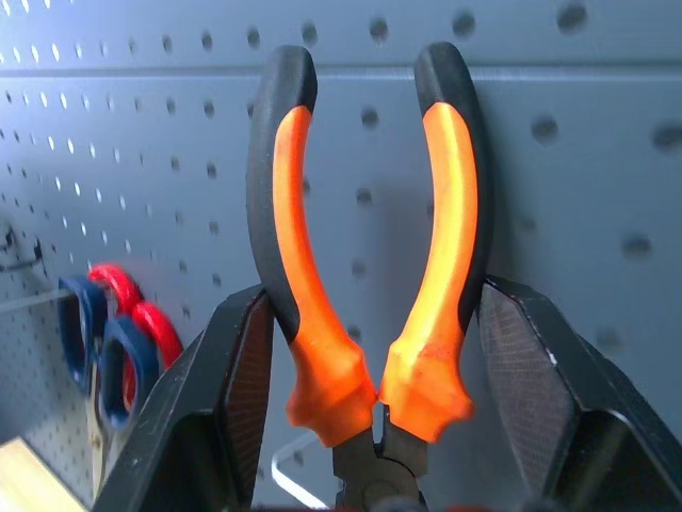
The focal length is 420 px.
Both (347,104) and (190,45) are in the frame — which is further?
(190,45)

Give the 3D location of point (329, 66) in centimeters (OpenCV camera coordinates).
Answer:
(-0.2, -5.8, 12.8)

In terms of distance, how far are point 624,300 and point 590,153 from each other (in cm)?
3.6

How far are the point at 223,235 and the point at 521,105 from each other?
0.386 feet

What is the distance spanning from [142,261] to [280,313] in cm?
15.4

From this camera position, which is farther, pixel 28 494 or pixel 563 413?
pixel 28 494

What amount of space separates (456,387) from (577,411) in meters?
0.03

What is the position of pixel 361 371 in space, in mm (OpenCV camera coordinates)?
(5, 24, 88)

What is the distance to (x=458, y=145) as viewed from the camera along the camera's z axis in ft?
0.29

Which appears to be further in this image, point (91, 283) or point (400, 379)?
point (91, 283)

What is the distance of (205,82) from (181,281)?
8.9 cm

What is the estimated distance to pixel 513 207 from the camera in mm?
108

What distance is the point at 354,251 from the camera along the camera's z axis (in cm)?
13.9

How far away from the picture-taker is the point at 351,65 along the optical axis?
0.12 m

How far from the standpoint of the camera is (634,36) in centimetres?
8.8

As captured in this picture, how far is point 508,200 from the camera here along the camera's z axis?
0.11m

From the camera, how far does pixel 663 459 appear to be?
56mm

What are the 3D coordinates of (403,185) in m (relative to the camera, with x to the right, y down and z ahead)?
(0.020, -0.021, 0.124)

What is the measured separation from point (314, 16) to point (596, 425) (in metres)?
0.13

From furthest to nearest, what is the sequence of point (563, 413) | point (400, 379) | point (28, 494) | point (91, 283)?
point (28, 494)
point (91, 283)
point (400, 379)
point (563, 413)

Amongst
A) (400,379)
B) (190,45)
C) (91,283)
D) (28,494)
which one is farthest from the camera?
(28,494)

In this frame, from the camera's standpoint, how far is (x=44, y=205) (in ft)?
0.87

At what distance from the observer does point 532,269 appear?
109 mm
